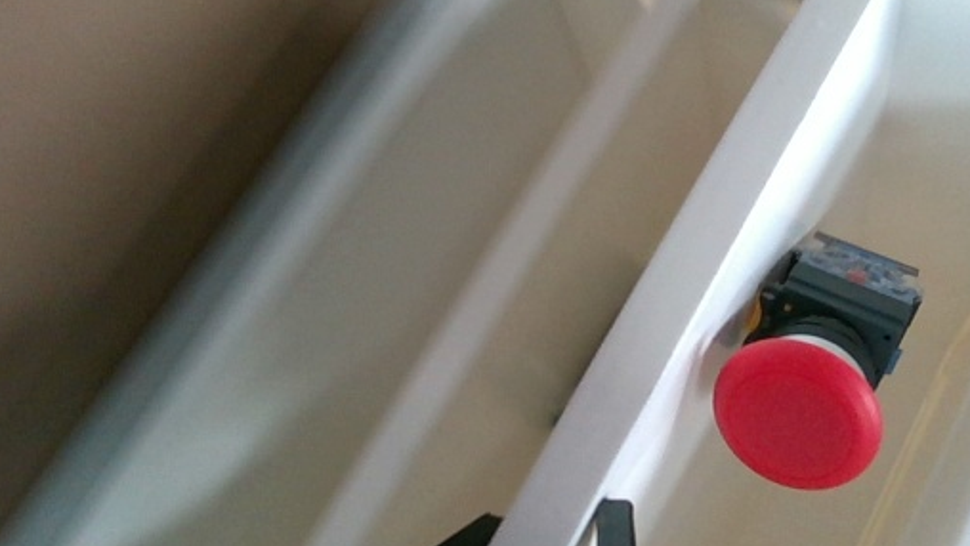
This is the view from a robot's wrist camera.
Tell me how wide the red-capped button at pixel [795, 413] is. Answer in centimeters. approx. 4.1 centimeters
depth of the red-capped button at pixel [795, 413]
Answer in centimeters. approx. 17.9 centimeters
